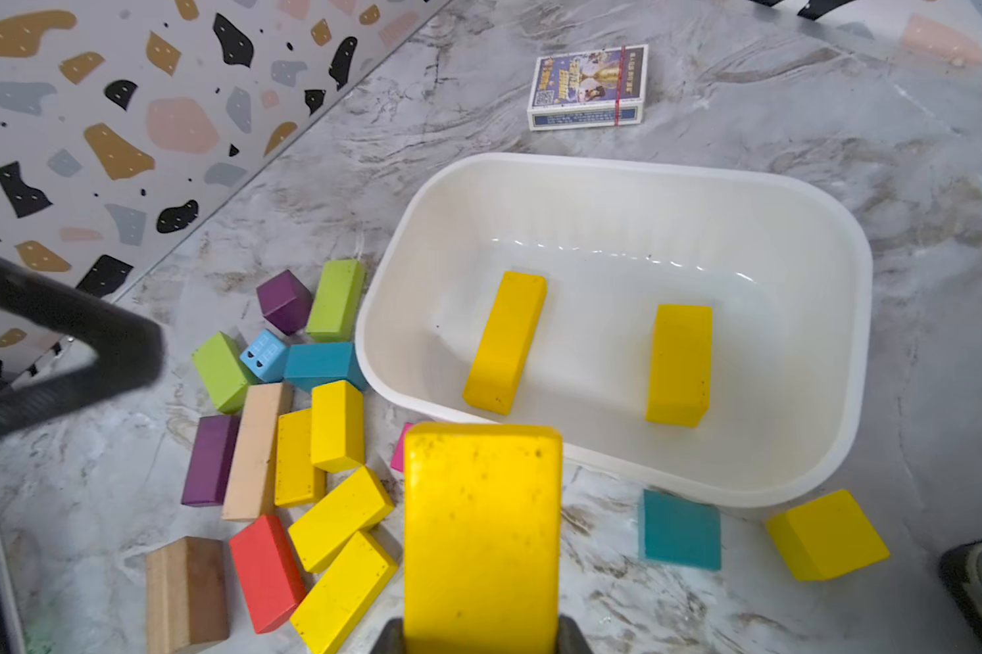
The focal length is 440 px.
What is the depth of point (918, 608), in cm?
20.3
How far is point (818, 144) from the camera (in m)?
0.297
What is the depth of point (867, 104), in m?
0.298
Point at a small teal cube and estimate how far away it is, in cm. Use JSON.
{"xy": [681, 528], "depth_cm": 21.4}
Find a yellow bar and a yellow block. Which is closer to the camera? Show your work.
Yellow bar: at (685, 322), depth ~ 24.4 cm
Yellow block: at (483, 472), depth ~ 8.1 cm
Comparison: 8.1 < 24.4
Closer to the camera: yellow block
